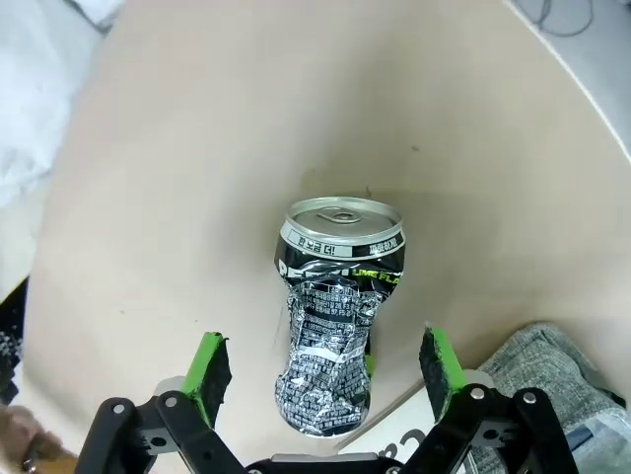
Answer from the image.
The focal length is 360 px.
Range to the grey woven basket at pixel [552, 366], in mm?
175 mm or so.

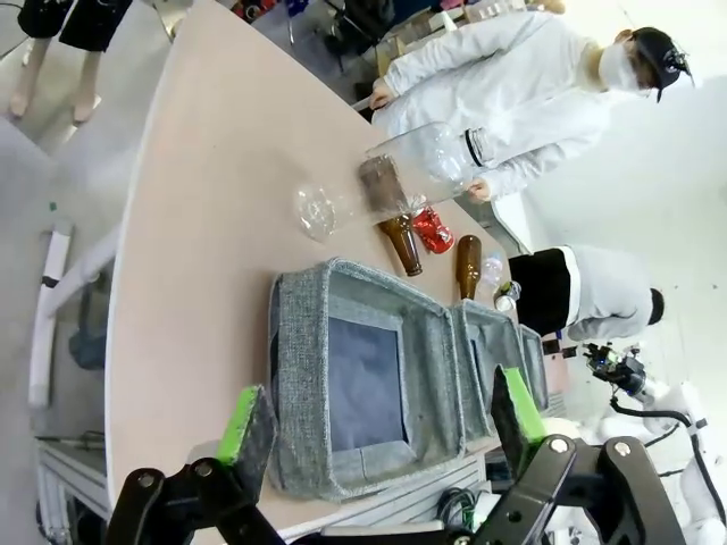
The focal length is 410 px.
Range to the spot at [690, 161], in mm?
2717 mm or so.

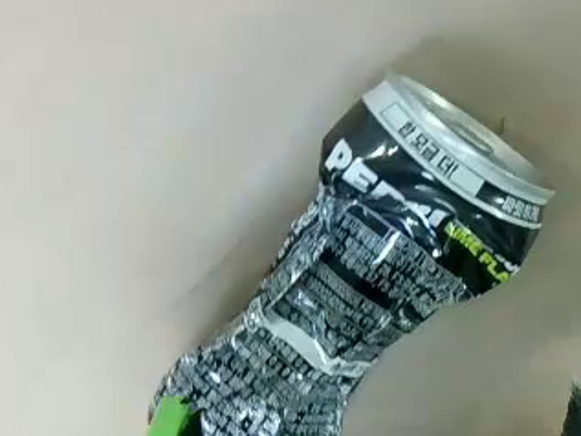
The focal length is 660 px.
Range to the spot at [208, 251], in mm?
221 mm or so.

